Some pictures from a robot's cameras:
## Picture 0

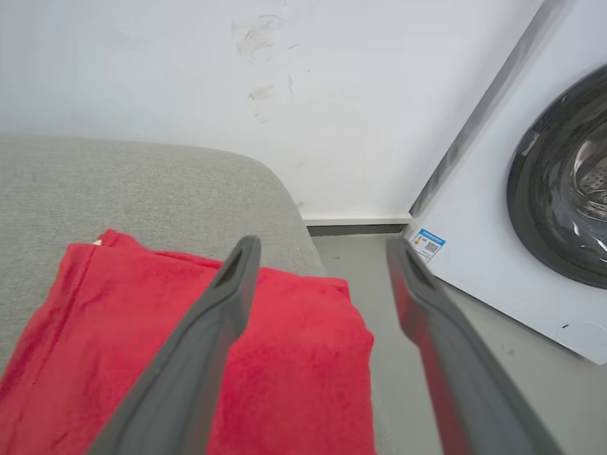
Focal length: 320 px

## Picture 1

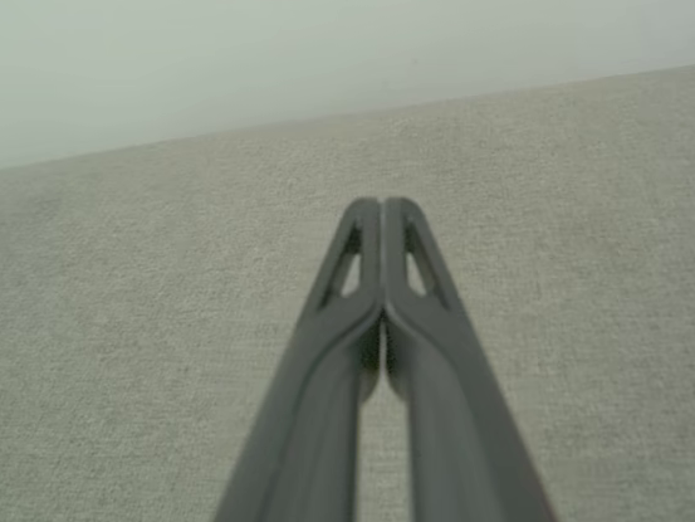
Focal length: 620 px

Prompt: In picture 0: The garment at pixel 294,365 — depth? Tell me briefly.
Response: 19.6cm, roughly.

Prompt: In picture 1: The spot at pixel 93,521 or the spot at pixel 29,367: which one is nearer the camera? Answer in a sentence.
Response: The spot at pixel 93,521 is in front.

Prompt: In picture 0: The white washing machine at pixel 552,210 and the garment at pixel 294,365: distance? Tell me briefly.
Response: ~66.2cm

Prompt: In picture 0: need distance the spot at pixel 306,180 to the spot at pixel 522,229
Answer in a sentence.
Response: I'd say 48.9cm.

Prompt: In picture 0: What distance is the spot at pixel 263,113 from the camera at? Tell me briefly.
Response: Roughly 59.5cm.

